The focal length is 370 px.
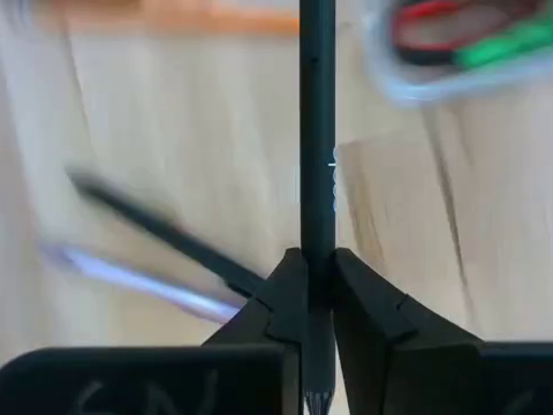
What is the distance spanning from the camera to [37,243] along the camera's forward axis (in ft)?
0.75

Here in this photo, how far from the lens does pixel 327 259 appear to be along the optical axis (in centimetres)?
9.6

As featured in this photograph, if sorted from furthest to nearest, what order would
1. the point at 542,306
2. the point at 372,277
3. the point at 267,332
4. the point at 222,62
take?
the point at 222,62 > the point at 542,306 > the point at 372,277 > the point at 267,332

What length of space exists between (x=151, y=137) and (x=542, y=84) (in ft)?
0.63

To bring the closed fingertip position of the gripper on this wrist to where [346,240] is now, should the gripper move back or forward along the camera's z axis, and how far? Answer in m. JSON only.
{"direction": "forward", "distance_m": 0.076}

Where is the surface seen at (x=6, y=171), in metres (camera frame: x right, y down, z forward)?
(-0.163, -0.022, 0.231)

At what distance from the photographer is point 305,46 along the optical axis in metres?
0.10

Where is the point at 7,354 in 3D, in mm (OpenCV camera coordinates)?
(-169, 92, 240)

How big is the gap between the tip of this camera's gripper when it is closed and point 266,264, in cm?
9.0

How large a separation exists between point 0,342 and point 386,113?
0.27m

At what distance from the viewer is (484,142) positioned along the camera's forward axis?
0.17 m

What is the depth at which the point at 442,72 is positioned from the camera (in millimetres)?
169

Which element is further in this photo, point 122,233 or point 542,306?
point 122,233

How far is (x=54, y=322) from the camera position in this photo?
0.754 feet

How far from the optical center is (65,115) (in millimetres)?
219

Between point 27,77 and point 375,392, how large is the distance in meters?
0.25

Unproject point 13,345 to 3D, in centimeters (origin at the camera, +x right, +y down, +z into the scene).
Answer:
(-16.4, 8.6, 23.8)

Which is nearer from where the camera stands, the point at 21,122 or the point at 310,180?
the point at 310,180

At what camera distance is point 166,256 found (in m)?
0.21

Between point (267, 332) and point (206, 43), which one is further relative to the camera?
point (206, 43)

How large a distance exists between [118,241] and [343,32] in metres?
0.16

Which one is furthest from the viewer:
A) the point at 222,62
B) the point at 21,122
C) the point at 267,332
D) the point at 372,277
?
the point at 21,122

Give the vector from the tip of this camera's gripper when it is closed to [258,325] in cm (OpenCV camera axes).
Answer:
(-1.8, 0.1, -4.5)

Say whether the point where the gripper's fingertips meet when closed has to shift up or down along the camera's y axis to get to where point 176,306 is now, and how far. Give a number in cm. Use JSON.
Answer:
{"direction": "down", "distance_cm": 3.6}

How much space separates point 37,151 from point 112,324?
111 millimetres

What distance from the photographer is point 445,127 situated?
170 mm
